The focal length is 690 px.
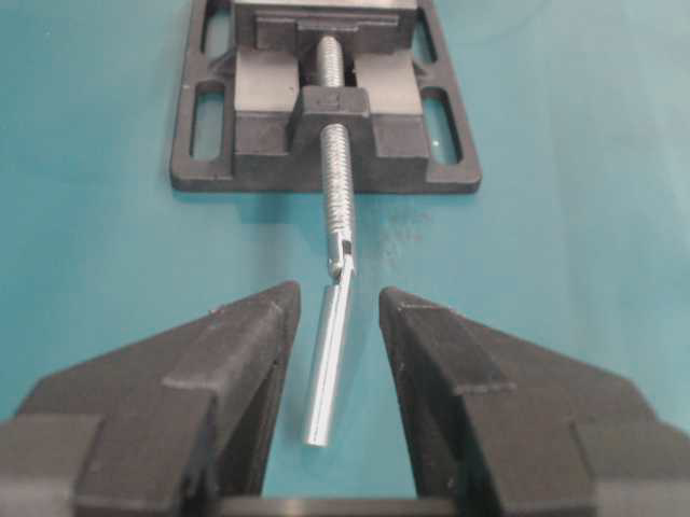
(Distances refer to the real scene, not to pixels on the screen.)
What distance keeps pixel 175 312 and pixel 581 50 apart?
1.131 ft

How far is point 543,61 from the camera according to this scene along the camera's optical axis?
46.7 centimetres

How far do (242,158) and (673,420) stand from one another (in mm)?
234

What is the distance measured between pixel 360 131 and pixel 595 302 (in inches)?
5.60

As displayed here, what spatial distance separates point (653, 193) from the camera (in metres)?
0.39

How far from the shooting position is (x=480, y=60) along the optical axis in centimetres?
46.1

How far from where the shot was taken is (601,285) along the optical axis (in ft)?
1.12

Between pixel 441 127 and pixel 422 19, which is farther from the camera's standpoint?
pixel 422 19

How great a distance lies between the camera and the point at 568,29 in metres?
0.50

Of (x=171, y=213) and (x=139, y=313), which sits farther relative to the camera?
(x=171, y=213)

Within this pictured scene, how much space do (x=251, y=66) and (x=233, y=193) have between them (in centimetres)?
7.8

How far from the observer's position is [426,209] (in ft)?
1.20

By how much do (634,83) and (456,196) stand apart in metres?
0.18

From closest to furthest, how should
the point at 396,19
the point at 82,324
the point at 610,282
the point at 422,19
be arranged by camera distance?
the point at 82,324 → the point at 610,282 → the point at 396,19 → the point at 422,19

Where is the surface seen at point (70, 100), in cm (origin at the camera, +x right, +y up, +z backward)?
(-15.2, 8.9, -39.6)

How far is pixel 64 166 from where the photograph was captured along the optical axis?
0.36 metres

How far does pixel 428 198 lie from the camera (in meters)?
0.37

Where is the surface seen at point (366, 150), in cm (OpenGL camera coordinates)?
(1.7, 5.3, -34.5)

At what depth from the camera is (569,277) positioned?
345 mm

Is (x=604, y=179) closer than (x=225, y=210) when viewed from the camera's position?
No

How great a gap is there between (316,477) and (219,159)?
0.17 meters

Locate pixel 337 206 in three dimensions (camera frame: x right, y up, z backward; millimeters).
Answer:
(2, 21, -295)

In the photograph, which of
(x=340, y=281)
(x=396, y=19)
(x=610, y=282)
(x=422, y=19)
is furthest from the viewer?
(x=422, y=19)
